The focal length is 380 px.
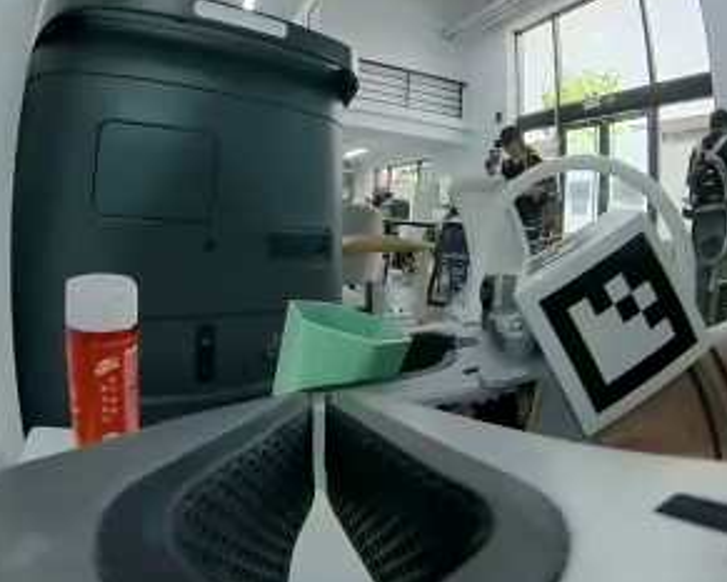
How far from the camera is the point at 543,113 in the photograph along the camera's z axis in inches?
226.26

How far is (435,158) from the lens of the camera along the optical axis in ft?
23.904

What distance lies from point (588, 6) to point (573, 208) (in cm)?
316.2

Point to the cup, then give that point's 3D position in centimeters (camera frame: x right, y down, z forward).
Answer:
(336, 348), at (-1.3, 2.8, 18.2)

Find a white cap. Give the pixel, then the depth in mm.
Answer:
[101, 300], 250 mm

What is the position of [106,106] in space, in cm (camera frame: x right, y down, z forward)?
(-31.4, -21.8, 35.8)

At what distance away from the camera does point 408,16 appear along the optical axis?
18.460 feet

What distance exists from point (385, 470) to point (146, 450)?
0.176ft

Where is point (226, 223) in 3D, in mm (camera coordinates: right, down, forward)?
(-186, -88, 484)

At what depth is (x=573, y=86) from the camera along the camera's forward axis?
5.118 m

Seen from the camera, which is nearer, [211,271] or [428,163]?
[211,271]

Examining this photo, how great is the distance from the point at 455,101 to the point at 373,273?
6741 millimetres

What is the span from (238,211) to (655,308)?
18.58 inches

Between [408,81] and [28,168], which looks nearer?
[28,168]

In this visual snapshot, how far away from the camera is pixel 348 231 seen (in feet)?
3.995

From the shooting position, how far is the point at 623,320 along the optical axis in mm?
141

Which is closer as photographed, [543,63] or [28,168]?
[28,168]

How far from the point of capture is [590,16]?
4.430m

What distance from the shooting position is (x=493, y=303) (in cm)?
20.2
